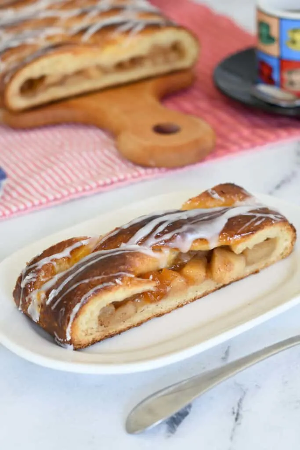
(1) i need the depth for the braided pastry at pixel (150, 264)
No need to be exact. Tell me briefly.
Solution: Roughly 542 mm from the viewpoint.
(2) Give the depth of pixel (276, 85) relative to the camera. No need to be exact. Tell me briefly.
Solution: I'd say 765 mm.
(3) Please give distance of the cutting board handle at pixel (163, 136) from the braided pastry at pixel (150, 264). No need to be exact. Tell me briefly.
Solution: Close to 191 mm.
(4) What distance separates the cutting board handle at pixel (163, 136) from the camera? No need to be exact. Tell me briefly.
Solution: Somewhere near 717 mm.
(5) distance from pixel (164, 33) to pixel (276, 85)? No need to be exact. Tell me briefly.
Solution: Around 100 mm.
